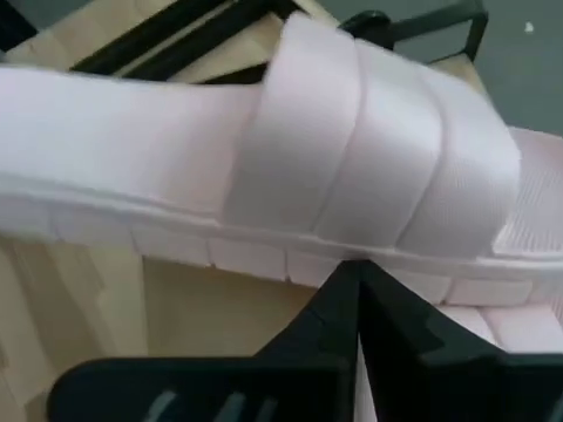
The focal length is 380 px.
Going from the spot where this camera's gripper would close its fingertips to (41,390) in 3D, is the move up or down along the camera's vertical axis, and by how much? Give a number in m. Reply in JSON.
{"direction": "down", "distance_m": 0.132}

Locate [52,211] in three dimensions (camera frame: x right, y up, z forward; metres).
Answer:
(-0.071, 0.000, 0.126)

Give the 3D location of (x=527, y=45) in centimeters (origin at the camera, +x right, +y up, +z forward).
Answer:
(88.7, 60.2, 127.4)

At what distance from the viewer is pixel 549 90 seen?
1.198 m

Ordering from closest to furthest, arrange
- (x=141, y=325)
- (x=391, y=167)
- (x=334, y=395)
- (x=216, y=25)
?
(x=334, y=395)
(x=391, y=167)
(x=141, y=325)
(x=216, y=25)

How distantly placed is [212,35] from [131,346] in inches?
13.12

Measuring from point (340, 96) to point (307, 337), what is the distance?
0.213 feet

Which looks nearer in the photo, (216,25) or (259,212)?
(259,212)

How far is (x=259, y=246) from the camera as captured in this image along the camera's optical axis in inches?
4.63

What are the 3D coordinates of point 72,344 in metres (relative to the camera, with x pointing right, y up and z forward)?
(-0.178, -0.114, 0.347)

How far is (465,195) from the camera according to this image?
10.0 cm

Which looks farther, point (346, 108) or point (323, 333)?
point (346, 108)

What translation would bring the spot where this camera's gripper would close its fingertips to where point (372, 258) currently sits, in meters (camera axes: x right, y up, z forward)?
(0.004, 0.004, 0.005)

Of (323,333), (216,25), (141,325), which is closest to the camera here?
(323,333)

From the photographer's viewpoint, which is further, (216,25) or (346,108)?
(216,25)

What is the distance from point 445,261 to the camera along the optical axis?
0.109m

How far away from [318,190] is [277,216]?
15 millimetres

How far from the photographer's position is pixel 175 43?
444mm

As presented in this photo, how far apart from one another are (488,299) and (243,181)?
88 mm

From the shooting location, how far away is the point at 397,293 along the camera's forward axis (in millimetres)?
80

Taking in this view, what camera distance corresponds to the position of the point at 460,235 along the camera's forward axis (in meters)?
0.104

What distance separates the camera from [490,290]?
4.56 inches

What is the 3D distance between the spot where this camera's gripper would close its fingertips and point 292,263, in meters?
0.022

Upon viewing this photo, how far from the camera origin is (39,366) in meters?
0.347

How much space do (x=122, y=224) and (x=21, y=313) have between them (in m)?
0.323

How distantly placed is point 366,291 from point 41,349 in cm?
36.4

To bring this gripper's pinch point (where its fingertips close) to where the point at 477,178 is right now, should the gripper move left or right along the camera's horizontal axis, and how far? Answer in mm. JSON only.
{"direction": "right", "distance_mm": 31}
